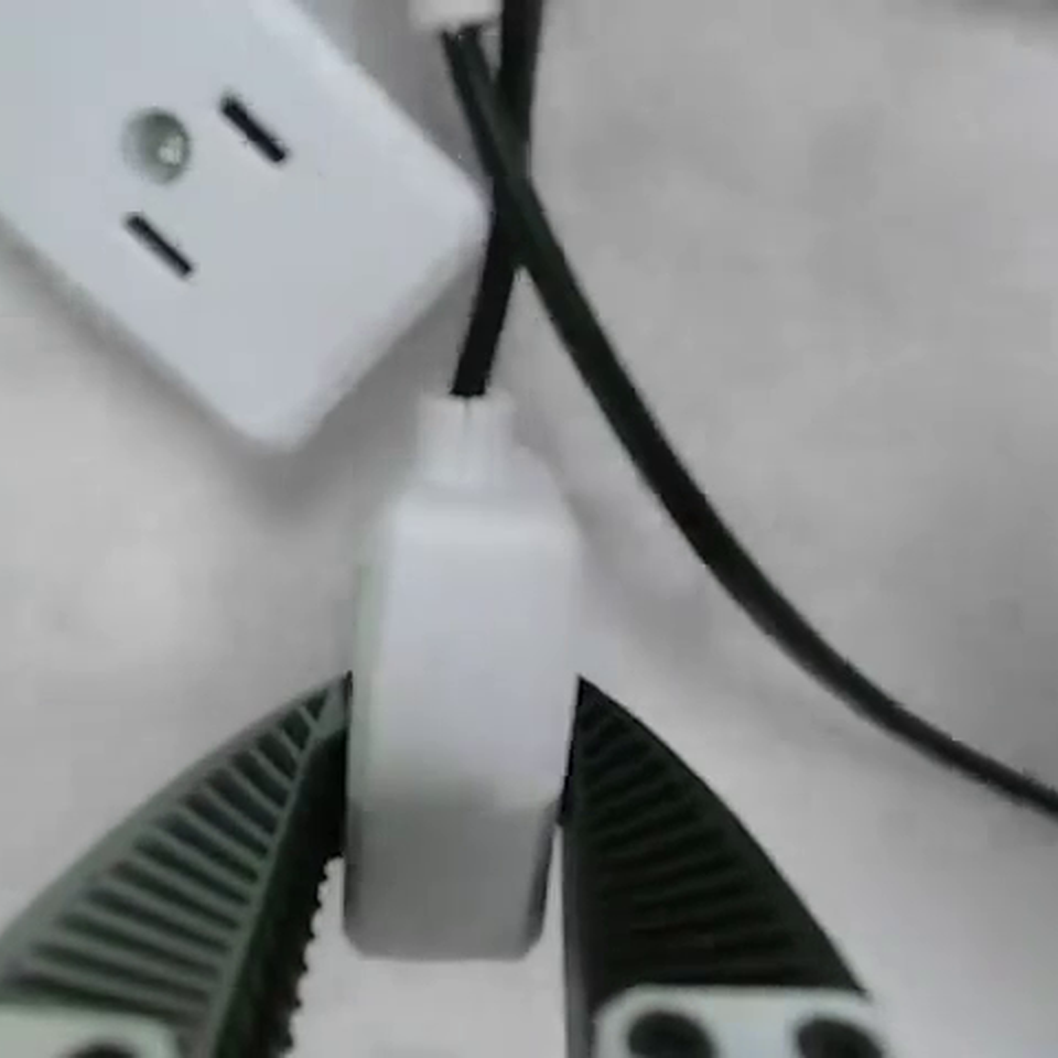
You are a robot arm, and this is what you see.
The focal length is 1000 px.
Question: width of the plug?
(1) 1.4 inches (2) 0.8 inches
Answer: (2) 0.8 inches

Question: longest dimension the plug
(1) 2.2 inches (2) 3.2 inches
Answer: (1) 2.2 inches

Question: What depth would a depth sensor at the camera report for the plug?
(1) 2.1 inches (2) 1.2 inches (3) 3.6 inches (4) 0.7 inches
Answer: (3) 3.6 inches

